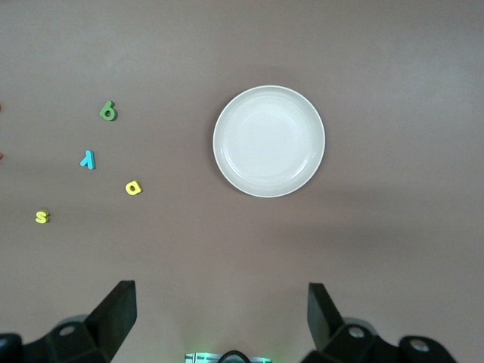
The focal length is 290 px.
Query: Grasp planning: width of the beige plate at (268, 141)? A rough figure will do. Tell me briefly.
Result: The beige plate at (268, 141): about 20 cm.
